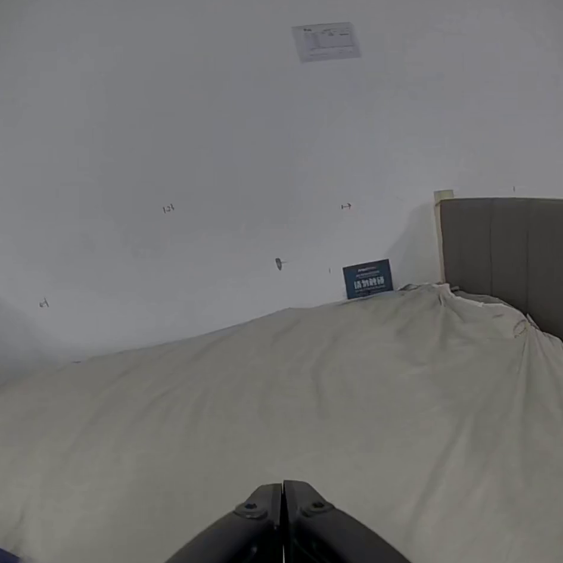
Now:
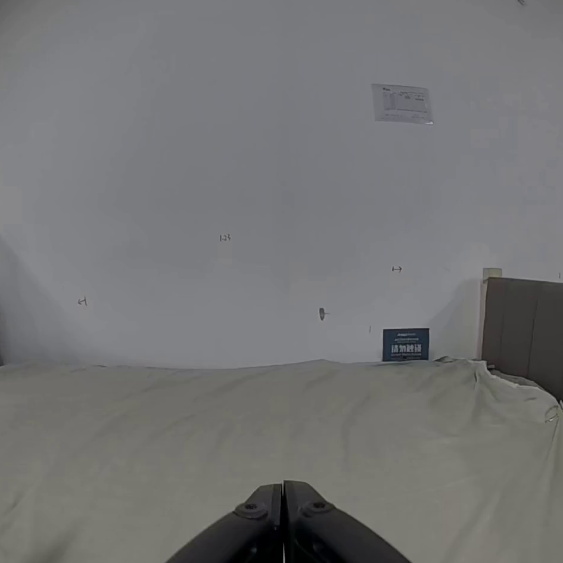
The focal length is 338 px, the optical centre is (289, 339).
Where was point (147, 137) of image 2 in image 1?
[72, 126]
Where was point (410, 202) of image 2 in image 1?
[349, 138]
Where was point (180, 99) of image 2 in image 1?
[97, 80]
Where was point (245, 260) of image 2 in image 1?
[193, 225]
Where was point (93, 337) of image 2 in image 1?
[62, 336]
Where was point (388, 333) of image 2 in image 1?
[348, 271]
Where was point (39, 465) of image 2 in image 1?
[36, 475]
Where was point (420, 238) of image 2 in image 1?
[364, 172]
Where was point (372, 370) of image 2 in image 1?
[337, 310]
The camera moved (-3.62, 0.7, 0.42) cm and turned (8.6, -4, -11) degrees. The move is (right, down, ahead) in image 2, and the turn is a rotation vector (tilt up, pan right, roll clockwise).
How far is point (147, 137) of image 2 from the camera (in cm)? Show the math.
Match in image 1: (72, 126)
Lens distortion: too large to triangulate
Depth ≈ 108.9 cm
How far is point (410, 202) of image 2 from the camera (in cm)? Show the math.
Match in image 1: (349, 138)
Lens distortion: too large to triangulate
Depth ≈ 109.0 cm
